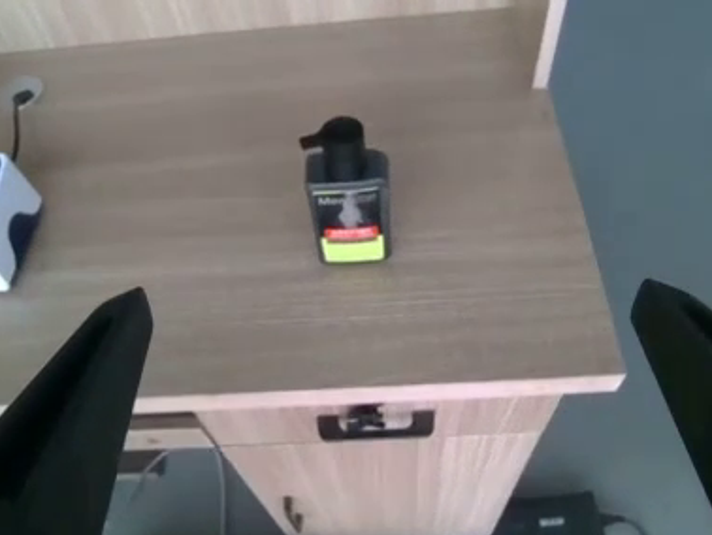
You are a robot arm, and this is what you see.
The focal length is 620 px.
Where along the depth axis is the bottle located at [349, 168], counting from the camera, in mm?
438 millimetres

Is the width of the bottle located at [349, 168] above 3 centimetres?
yep

